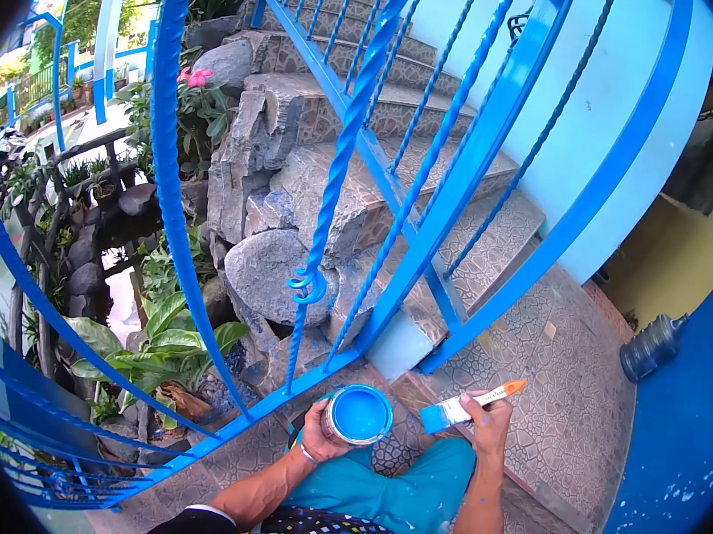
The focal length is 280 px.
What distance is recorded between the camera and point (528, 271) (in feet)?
1.316

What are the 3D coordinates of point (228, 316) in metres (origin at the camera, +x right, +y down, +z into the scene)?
(-0.592, 0.229, 1.160)

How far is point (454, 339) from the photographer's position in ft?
1.886

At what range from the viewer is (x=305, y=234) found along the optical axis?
25.98 inches

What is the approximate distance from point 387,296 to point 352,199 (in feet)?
0.756

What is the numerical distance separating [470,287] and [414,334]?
0.823ft

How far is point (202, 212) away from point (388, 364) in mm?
1015

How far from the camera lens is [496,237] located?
1005 mm

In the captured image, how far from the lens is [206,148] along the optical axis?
1035mm

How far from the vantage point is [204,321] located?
215 mm

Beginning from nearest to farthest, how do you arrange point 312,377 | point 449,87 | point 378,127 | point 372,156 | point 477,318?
point 477,318, point 372,156, point 312,377, point 378,127, point 449,87

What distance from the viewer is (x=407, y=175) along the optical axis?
0.763 m

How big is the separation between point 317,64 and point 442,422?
2.806 ft

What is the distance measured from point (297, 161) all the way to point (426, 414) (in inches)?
25.87

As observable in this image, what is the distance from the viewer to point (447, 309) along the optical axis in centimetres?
56.4

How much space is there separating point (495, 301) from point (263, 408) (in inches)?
23.70

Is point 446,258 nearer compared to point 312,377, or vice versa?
point 312,377

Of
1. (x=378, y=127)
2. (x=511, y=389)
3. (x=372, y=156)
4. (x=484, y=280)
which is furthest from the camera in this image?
(x=378, y=127)

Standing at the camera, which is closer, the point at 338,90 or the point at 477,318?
the point at 477,318

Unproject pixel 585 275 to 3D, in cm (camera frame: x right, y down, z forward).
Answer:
(145.6, 6.5, 129.3)

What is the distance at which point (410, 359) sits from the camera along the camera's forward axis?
67.2 centimetres

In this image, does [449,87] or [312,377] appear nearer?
[312,377]

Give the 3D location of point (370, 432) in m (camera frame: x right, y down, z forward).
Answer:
(0.021, 0.292, 0.419)
